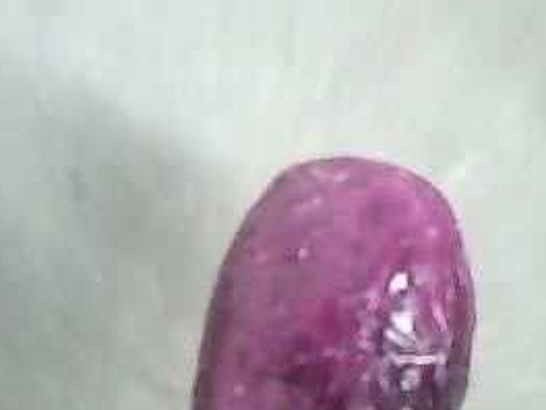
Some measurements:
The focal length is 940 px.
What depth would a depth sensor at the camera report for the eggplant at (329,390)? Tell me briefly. 10.3 cm from the camera.
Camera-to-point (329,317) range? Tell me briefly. Around 10.5 cm.
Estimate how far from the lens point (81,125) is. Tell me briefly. It's about 26.1 cm away.
